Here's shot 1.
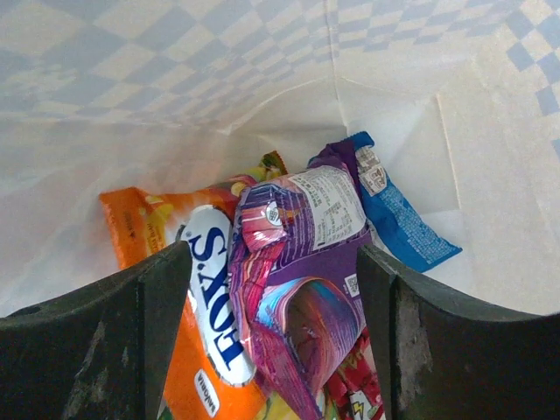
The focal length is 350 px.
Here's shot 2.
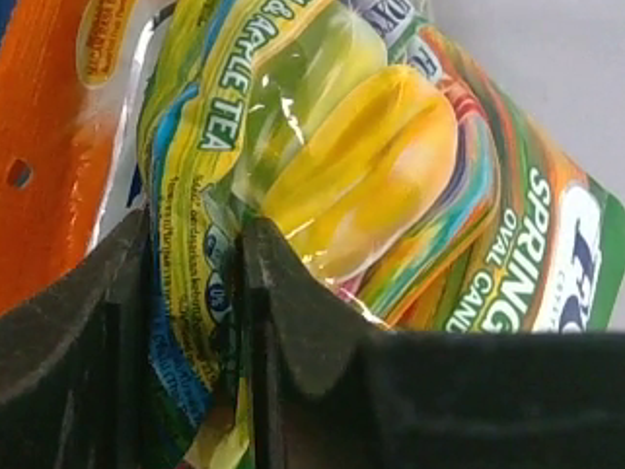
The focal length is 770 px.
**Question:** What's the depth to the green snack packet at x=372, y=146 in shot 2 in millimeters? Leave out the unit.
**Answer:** 149

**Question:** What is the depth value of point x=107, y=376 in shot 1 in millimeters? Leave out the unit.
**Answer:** 79

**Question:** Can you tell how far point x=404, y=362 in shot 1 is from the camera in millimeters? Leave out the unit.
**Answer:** 90

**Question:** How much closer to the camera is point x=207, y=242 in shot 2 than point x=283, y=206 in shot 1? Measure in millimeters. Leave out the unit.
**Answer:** 37

